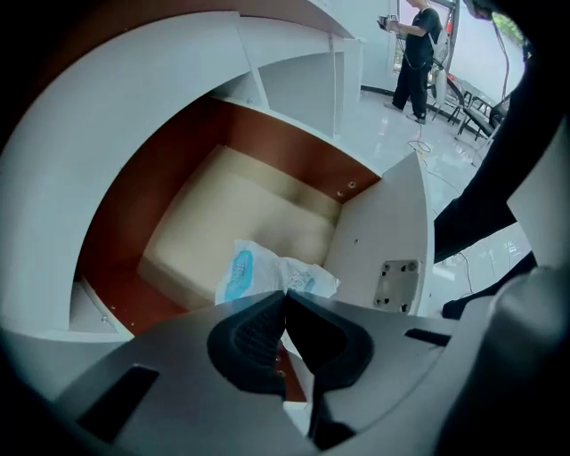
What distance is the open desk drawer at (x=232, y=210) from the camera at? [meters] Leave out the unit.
0.217
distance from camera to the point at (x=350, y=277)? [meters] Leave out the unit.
0.148
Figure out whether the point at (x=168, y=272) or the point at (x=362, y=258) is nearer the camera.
point at (x=362, y=258)
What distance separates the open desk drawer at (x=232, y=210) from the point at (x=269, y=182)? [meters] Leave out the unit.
0.080
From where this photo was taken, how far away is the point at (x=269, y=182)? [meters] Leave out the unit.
0.230
